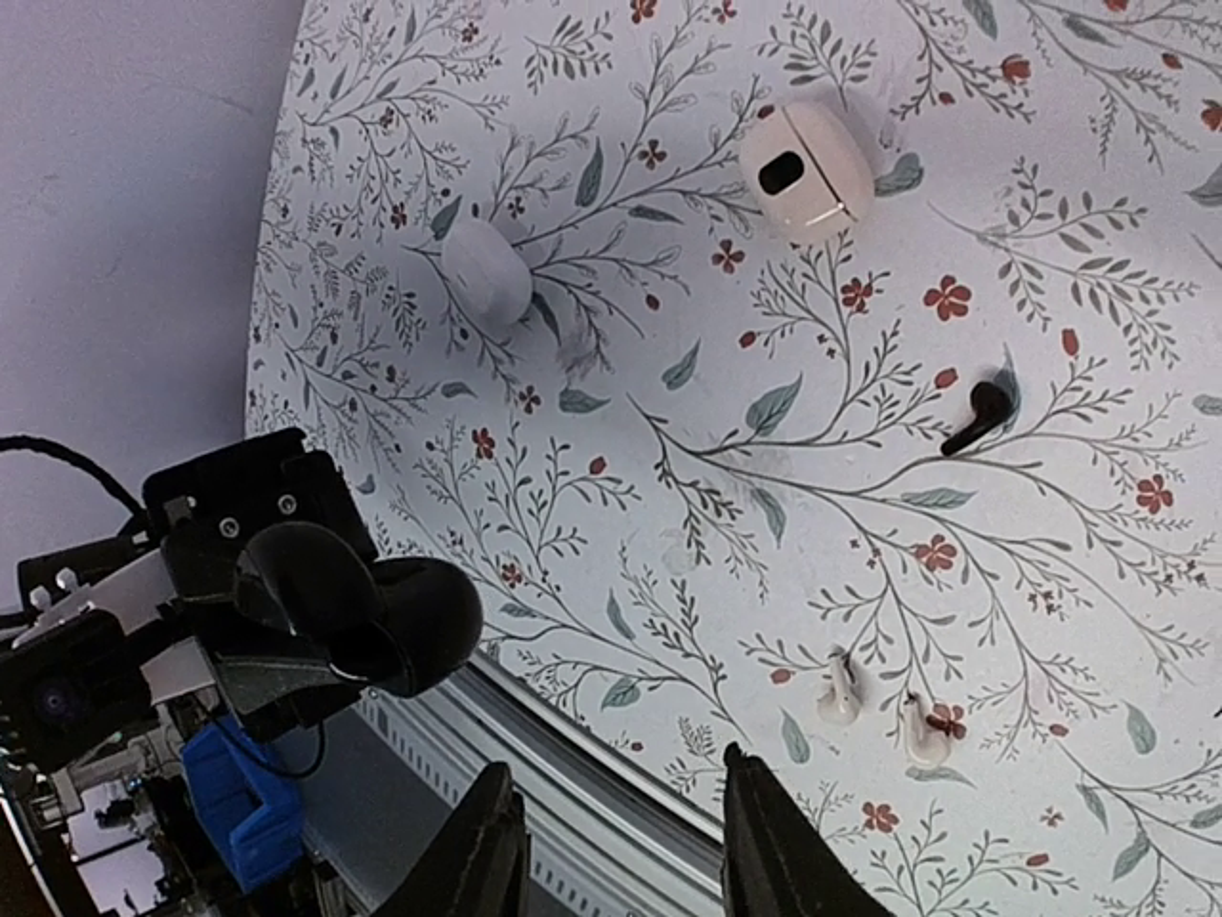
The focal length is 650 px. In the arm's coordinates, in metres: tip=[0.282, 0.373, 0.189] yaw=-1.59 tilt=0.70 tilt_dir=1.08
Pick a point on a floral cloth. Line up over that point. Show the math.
Floral cloth: at (1070, 230)
Going straight down, the gripper lands at: (898, 529)
Offset right in the image ≈ 0.067 m
Offset up in the image ≈ 0.113 m
Image right, in the arm's axes = (cos(yaw), sin(yaw)) = (cos(-1.59), sin(-1.59)) = (-0.019, -1.000)
Image up, in the arm's axes = (-sin(yaw), cos(yaw)) = (1.000, -0.019)
Move = offset right × image right + offset up × image up = 0.067 × (-0.019, -1.000) + 0.113 × (1.000, -0.019) = (0.112, -0.069) m
Target = tip + move = (0.282, 0.373) + (0.112, -0.069) = (0.394, 0.304) m
Distance to move = √(0.112² + (-0.069)²) = 0.132 m
Lined up to begin with (within 0.02 m)? 0.132 ≥ 0.02, so no
